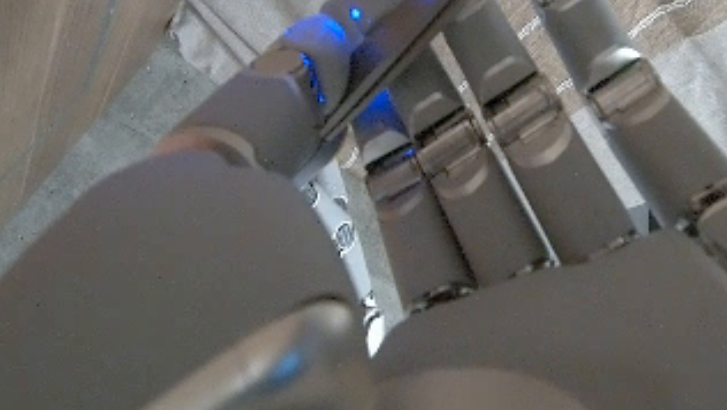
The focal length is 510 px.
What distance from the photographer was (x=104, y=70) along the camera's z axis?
0.714 meters

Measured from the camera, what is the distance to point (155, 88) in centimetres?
95.7

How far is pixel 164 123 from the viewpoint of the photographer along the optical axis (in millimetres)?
959

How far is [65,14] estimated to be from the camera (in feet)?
1.496

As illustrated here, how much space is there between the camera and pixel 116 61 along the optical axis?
0.744 meters

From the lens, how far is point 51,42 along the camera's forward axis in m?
0.470

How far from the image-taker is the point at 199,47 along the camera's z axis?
0.948 metres

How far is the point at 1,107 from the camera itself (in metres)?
0.471
